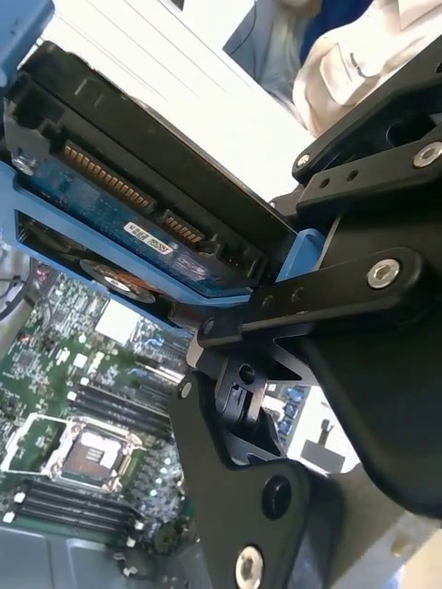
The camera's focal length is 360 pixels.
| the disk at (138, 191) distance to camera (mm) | 91 |
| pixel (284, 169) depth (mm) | 624 |
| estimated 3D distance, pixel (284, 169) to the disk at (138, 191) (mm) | 579 |
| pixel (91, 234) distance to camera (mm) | 111 |
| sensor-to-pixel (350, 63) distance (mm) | 810 |
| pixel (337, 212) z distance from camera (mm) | 94 |
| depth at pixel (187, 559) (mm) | 432 |
